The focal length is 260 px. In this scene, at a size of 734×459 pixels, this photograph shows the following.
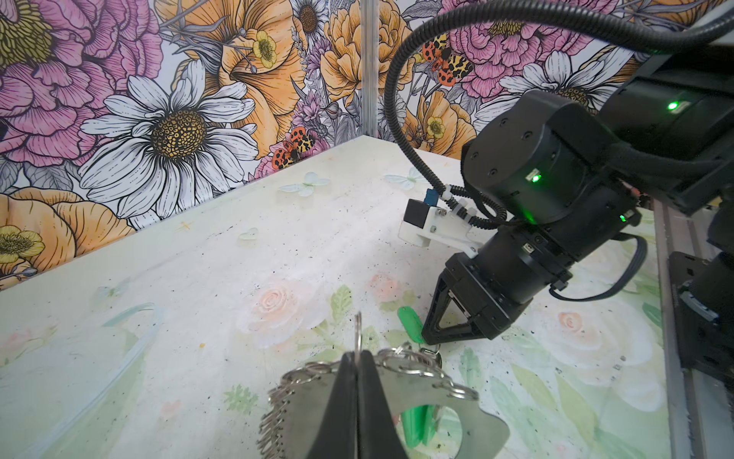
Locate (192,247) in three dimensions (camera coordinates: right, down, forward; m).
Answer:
(-0.281, 0.042, 0.438)

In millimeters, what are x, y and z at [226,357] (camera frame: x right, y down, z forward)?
(-145, 142, 286)

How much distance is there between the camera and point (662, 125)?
5.49 inches

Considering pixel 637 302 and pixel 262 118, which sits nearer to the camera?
pixel 637 302

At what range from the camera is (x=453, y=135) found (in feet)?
2.451

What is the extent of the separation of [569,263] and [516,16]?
0.537ft

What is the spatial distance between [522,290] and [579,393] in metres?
0.134

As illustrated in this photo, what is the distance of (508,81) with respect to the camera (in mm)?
608

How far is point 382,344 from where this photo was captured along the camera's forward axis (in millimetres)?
291

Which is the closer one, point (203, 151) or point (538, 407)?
point (538, 407)

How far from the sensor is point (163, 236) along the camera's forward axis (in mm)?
464

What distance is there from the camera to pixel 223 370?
0.275 m

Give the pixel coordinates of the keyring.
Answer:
(304, 399)

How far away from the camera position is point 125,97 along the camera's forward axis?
0.436 meters

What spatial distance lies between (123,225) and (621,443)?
29.30 inches

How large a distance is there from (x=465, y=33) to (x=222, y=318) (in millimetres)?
753

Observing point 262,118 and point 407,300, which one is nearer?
point 407,300

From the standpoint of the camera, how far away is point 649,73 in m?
0.151
